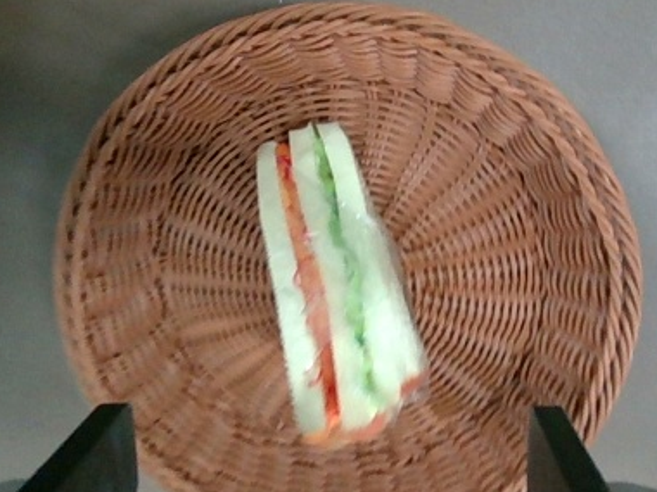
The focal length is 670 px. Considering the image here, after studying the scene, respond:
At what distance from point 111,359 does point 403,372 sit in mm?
176

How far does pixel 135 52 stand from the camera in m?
0.370

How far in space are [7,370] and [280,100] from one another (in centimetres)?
24.6

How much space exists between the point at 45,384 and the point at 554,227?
1.057 feet

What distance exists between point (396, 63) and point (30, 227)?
0.781 ft

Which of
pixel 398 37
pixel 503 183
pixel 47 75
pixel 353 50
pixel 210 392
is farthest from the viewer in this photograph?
pixel 210 392

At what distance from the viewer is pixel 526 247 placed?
357 millimetres

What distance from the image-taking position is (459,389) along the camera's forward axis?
0.388 meters

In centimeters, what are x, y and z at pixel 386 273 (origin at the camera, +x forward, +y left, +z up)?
(30.5, -2.7, -1.2)

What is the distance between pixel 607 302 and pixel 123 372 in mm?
259

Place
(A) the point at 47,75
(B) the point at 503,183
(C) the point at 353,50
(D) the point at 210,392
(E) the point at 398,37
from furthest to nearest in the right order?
1. (D) the point at 210,392
2. (A) the point at 47,75
3. (B) the point at 503,183
4. (C) the point at 353,50
5. (E) the point at 398,37

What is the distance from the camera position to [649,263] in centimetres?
36.4

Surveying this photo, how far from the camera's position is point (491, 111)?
1.052 feet

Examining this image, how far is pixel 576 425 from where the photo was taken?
1.096 feet

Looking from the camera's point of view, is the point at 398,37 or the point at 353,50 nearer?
the point at 398,37

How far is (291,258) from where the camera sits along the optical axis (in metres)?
0.310

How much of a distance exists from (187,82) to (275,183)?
6.4 centimetres

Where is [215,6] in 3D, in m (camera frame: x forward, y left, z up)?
(0.356, 0.060, 0.129)

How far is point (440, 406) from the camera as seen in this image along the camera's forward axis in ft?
1.287

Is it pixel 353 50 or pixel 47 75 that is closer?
pixel 353 50

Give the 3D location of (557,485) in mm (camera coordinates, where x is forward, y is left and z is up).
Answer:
(121, -42, -43)

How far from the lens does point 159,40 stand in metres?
0.366

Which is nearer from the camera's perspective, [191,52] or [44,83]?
[191,52]
